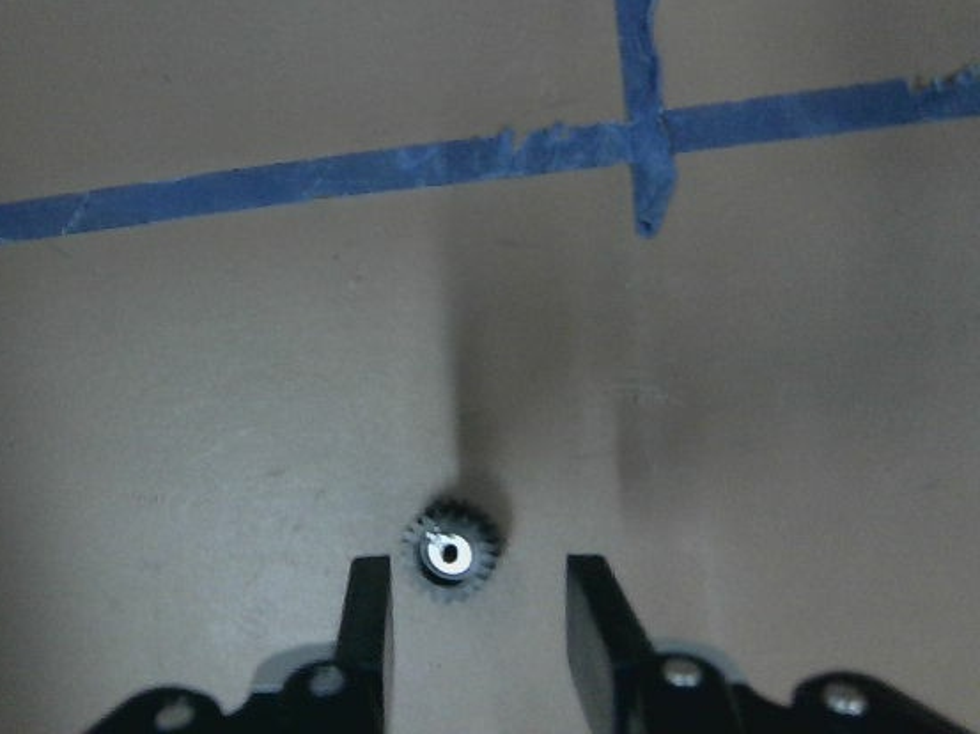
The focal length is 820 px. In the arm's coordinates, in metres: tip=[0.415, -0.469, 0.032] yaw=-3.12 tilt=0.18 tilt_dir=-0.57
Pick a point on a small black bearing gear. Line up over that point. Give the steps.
Small black bearing gear: at (449, 552)
Where the gripper would land: (489, 561)
Gap right in the picture ~ -0.009 m
Gap up in the picture ~ 0.002 m
Picture right, in the arm's axes = (cos(yaw), sin(yaw)) = (cos(-3.12), sin(-3.12)) = (-1.000, -0.022)
Picture up, in the arm's axes = (-sin(yaw), cos(yaw)) = (0.022, -1.000)
Move = gap right * picture right + gap up * picture up = -0.009 * (-1.000, -0.022) + 0.002 * (0.022, -1.000) = (0.009, -0.002) m
New position = tip + move = (0.415, -0.469) + (0.009, -0.002) = (0.424, -0.471) m
Distance to move = sqrt(0.009**2 + (-0.002)**2) = 0.009 m
Lined up before the move (within 0.02 m)? 0.009 < 0.02, so yes
